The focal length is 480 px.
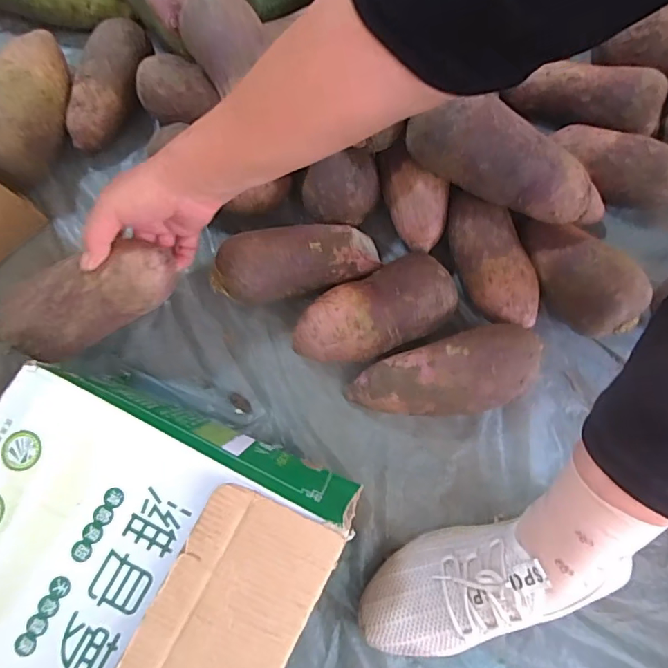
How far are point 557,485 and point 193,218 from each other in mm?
347

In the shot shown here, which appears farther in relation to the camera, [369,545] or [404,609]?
[369,545]

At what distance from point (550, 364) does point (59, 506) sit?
43.5 cm

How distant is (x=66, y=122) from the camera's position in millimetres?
498

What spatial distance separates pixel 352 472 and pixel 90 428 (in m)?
0.231

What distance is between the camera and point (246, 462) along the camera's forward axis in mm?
349

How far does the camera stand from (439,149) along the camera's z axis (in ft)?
1.300

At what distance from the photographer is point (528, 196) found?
0.405m

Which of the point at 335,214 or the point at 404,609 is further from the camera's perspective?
the point at 335,214

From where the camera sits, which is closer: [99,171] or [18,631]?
[18,631]

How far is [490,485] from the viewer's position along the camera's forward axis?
0.455 m

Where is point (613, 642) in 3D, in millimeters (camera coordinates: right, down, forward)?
(256, 282, 422)

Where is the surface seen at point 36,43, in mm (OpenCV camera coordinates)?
(-291, -284, 494)

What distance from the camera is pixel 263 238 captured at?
43.9 centimetres

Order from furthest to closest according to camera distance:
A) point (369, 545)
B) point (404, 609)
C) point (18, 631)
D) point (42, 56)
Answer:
point (42, 56) → point (369, 545) → point (404, 609) → point (18, 631)

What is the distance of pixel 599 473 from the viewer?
304 millimetres

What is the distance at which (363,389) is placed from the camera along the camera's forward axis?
44.0 cm

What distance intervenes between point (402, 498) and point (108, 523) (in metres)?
0.253

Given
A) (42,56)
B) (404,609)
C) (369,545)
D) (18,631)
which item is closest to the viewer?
(18,631)

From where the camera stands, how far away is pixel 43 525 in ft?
1.065

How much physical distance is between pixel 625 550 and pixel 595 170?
0.357 m

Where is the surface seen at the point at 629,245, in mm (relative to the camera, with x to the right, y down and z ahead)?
(313, -93, 496)

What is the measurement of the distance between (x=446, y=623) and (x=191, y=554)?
0.215 m
